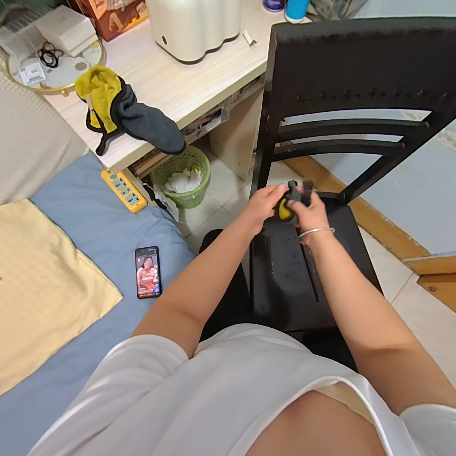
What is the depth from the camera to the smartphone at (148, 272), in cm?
58.8
